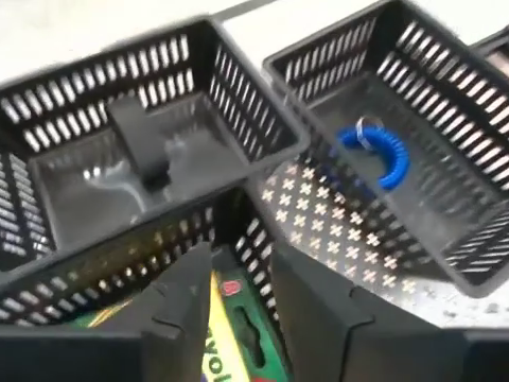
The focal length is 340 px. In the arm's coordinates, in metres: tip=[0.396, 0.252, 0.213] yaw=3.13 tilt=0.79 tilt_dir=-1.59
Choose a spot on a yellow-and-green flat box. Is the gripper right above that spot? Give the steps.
Yellow-and-green flat box: at (225, 340)
Where the gripper would land: (229, 295)
Gap right in the picture ≈ -0.003 m
Gap up in the picture ≈ -0.022 m
Picture right, in the arm's axes = (cos(yaw), sin(yaw)) = (cos(3.13), sin(3.13)) = (-1.000, 0.012)
Picture up, in the arm's axes = (-sin(yaw), cos(yaw)) = (-0.012, -1.000)
Move = gap right × picture right + gap up × picture up = -0.003 × (-1.000, 0.012) + (-0.022) × (-0.012, -1.000) = (0.003, 0.022) m
Target = tip + move = (0.396, 0.252) + (0.003, 0.022) = (0.399, 0.274) m
Length of the move = √(0.003² + 0.022²) = 0.022 m
Lined up (within 0.02 m)? 0.022 ≥ 0.02, so no
